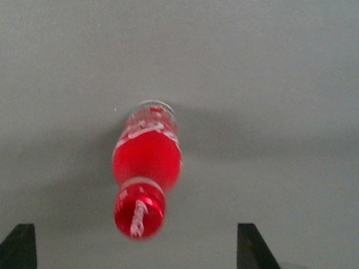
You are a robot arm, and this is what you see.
In the actual world, the spot at 38,80 is how far from the spot at 111,246? Give it in centimeters. 19.9 centimeters
please estimate depth for the spot at 114,116
Give it in centimeters. 34.2 centimeters
dist the bottle @ 147,160 to the spot at 114,116? Give it in centimeters. 14.4 centimeters
